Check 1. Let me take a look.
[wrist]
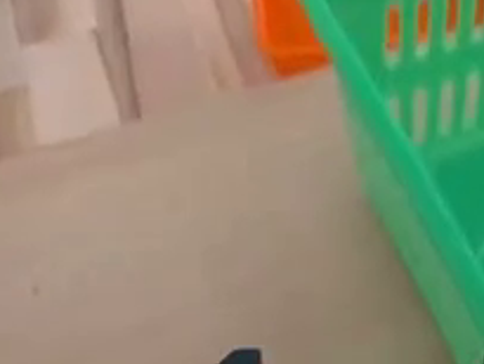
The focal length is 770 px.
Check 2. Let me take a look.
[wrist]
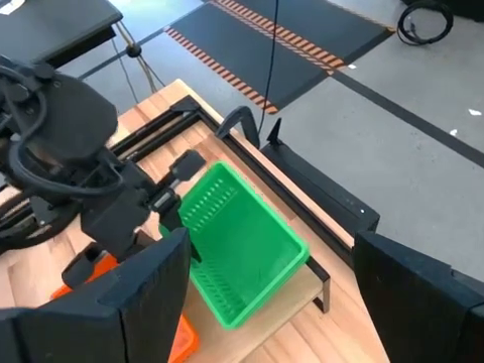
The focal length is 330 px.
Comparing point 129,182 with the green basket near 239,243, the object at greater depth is the green basket near 239,243.
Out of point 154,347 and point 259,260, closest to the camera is point 154,347.
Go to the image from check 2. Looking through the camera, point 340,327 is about four hundred eighty-nine millimetres away.
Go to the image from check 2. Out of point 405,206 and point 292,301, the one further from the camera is point 405,206.
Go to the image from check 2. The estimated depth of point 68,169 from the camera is two hundred seventy-two millimetres.
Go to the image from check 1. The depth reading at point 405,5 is one hundred sixty-nine millimetres.
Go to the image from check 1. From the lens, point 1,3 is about four hundred eighty-one millimetres away.
